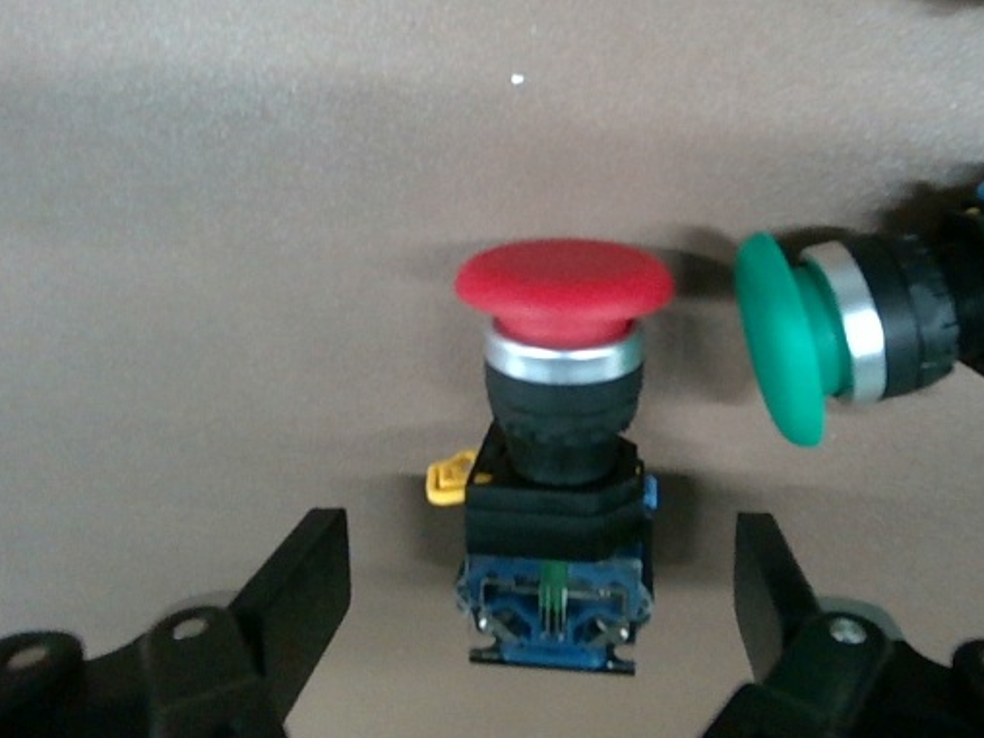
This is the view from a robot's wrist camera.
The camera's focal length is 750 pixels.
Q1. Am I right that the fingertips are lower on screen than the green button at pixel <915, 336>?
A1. yes

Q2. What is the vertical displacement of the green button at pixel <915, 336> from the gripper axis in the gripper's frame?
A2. up by 5.7 cm

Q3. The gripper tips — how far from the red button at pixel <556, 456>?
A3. ~4.3 cm

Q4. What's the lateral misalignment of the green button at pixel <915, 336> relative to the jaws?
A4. right by 6.3 cm

